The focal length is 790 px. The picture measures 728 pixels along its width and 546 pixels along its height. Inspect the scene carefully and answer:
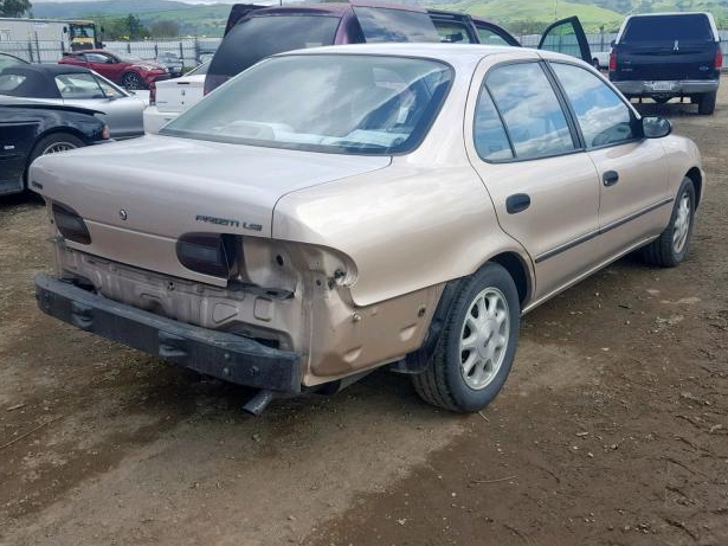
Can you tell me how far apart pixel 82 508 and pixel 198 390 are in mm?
1020

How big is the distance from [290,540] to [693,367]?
2.43 metres

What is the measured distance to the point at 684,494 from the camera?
9.78 feet

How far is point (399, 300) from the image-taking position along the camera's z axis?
2.99 metres

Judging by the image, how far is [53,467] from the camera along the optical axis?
318 cm

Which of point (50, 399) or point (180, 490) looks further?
point (50, 399)

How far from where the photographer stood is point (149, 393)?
12.5 feet

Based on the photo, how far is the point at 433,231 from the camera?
3104 mm

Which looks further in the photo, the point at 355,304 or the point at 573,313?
the point at 573,313

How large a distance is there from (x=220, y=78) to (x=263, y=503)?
549 cm

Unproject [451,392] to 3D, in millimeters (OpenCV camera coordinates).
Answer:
(379, 517, 3420)

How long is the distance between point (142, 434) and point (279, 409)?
62 centimetres

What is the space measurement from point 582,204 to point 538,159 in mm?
442

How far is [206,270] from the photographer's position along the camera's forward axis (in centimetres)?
292

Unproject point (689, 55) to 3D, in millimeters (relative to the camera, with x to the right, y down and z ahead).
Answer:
(5830, -3901, 14141)

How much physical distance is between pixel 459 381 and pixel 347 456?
0.59 metres

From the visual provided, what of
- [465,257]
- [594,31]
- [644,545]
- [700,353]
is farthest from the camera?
[594,31]

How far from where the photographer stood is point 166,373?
4.04 meters

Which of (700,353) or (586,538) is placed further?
(700,353)

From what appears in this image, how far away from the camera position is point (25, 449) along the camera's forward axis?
10.9 ft

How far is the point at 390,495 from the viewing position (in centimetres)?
298

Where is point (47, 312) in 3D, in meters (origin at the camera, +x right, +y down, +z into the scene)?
(-1.39, 0.17, 3.49)

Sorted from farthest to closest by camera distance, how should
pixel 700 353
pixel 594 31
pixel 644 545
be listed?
pixel 594 31
pixel 700 353
pixel 644 545
